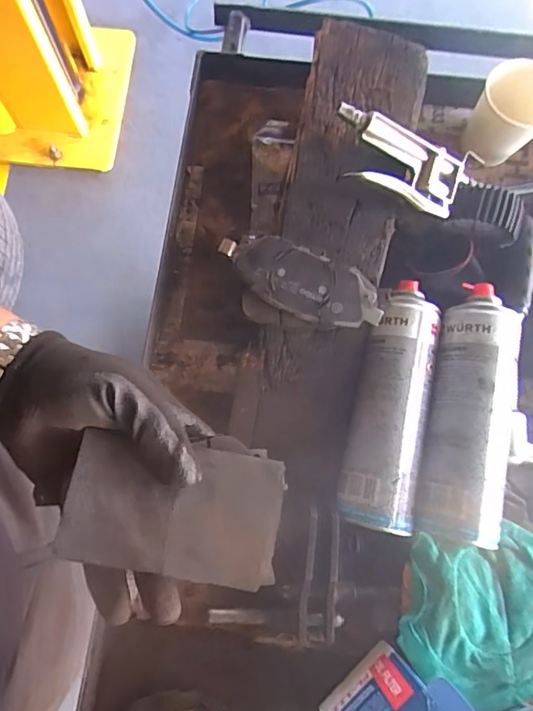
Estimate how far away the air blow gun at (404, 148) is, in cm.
43.2
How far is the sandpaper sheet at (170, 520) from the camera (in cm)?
27.5
